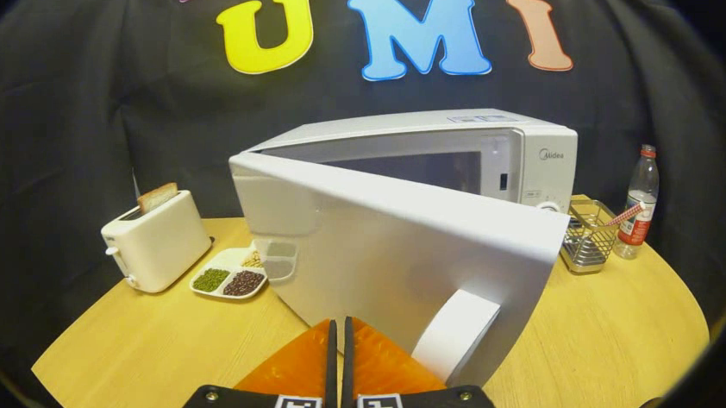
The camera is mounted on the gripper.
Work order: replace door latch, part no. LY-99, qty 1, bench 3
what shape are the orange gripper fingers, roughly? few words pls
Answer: roughly triangular
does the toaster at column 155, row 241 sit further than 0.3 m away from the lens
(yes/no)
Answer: Yes
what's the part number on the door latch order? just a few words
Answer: LY-99
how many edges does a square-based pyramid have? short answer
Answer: 8 edges
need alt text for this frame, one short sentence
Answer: A gripper faces a white microwave with its door open on a wooden table, with kitchen items on either side.
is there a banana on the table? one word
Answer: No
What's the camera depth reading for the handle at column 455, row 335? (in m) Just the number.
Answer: 0.099
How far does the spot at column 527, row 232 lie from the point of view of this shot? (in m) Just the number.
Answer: 0.094
